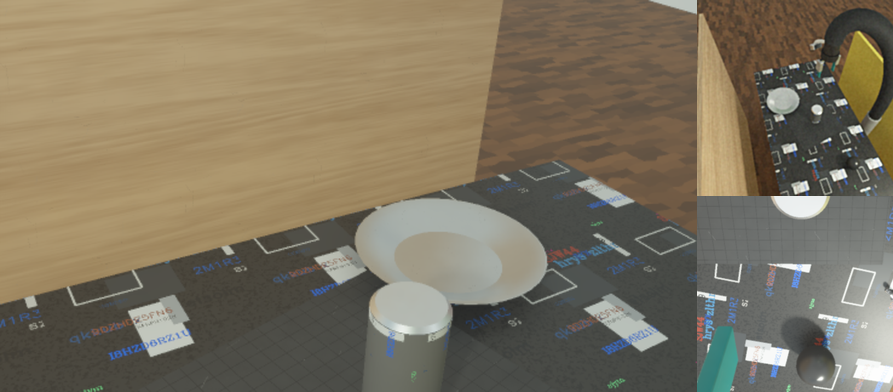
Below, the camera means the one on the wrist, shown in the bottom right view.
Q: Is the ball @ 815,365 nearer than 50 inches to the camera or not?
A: yes
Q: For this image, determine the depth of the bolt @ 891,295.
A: ~56.4 centimetres
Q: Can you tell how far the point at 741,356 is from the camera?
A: ~66.9 centimetres
